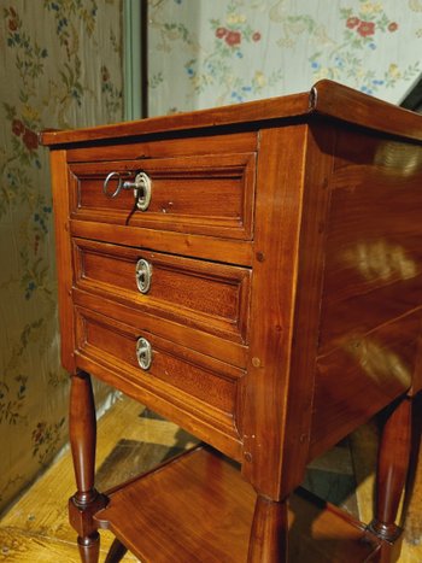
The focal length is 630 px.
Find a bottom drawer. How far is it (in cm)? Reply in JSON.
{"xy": [164, 368], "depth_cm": 85.1}
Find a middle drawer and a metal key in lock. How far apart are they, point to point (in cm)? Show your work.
Middle drawer: pixel (168, 286), depth ≈ 82.1 cm
Metal key in lock: pixel (135, 186), depth ≈ 81.9 cm
Gap in the image plane ≈ 13.6 cm
Depth gap = 82.1 − 81.9 = 0.2 cm
Total distance = √(gap in the image plane² + depth gap²) = √(13.6² + 0.2²) = 13.6 cm
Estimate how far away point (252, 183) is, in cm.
69.5
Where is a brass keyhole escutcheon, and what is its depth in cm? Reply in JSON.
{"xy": [144, 275], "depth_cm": 84.9}
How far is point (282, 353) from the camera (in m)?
0.694
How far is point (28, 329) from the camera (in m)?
1.262
